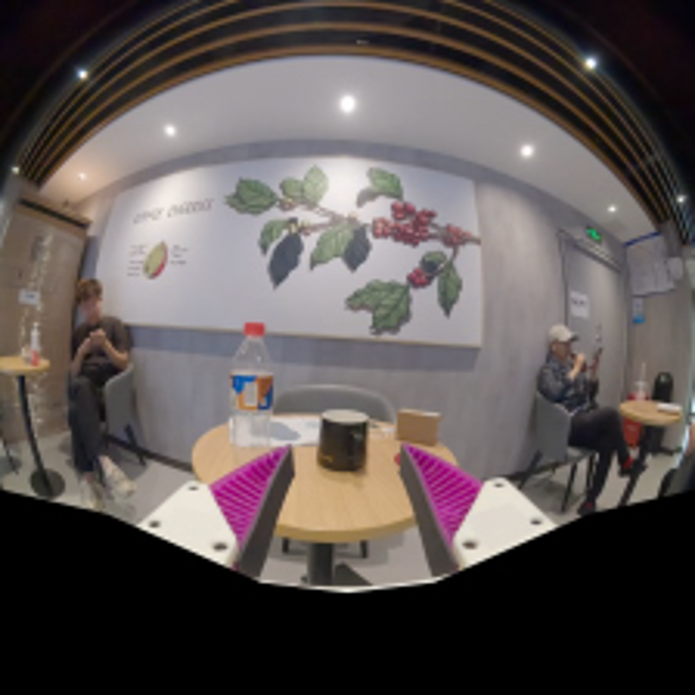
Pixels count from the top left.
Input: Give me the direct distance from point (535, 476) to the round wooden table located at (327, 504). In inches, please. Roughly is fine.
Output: About 89 inches.
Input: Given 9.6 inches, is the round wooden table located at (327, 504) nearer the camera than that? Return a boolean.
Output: False
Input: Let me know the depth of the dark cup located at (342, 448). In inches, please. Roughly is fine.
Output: About 17 inches.
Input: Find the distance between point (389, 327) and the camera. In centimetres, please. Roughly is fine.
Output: About 154 centimetres.
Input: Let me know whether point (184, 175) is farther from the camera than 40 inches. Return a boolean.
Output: True
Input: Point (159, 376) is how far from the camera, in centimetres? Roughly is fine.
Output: About 153 centimetres.
